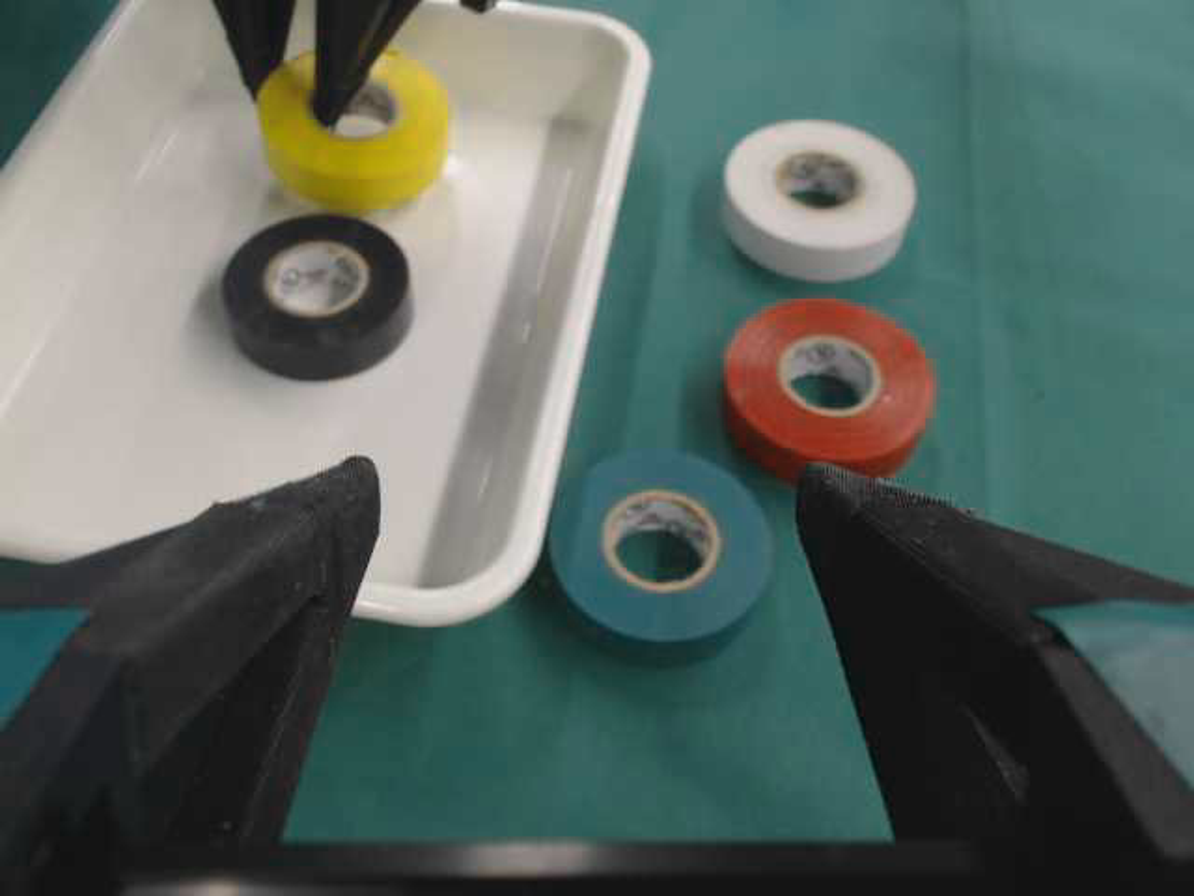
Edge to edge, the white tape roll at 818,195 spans 7.4 centimetres.
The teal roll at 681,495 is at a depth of 37.9 centimetres.
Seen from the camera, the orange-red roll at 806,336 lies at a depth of 42.4 centimetres.
